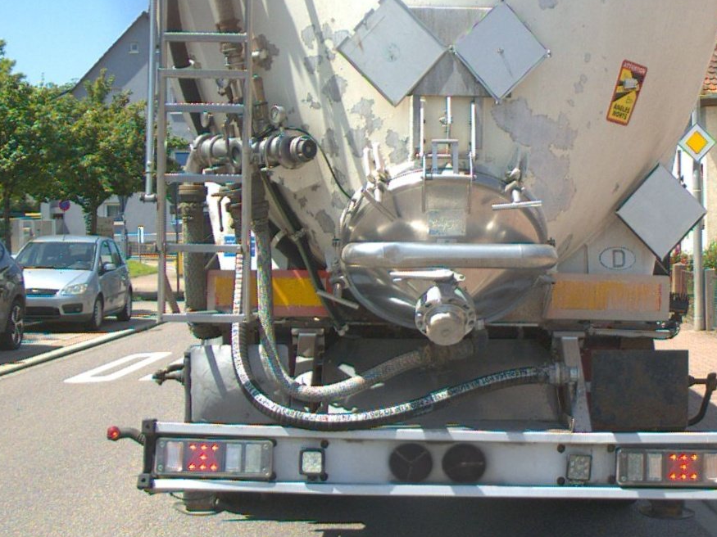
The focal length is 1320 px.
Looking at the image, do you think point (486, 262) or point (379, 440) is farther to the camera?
point (379, 440)

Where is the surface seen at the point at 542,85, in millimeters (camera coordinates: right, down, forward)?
(722, -687, 5153)

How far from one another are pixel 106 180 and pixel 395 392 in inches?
1125

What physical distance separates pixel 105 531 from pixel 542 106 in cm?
339

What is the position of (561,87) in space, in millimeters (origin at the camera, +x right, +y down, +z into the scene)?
(812, -688, 5245)

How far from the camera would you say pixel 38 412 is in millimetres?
12721

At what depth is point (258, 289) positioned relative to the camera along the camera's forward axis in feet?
18.2

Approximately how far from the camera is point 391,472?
5227 millimetres

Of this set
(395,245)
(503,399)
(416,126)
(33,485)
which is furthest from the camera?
(33,485)

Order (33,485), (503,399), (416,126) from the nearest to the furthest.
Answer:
(416,126) < (503,399) < (33,485)

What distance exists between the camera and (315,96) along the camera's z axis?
531 cm

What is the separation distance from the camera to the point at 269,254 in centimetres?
553

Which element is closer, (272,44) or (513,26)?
(513,26)

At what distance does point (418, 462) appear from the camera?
5.12m

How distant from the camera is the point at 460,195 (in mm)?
5019

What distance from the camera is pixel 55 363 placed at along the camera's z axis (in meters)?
18.1

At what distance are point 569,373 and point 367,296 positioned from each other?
0.93 meters

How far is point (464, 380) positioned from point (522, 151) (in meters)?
1.06

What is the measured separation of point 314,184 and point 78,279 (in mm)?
18178

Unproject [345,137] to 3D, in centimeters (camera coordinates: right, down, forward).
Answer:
(-5, -50, 526)

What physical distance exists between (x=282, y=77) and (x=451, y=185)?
0.87 meters

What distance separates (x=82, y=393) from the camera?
46.2ft
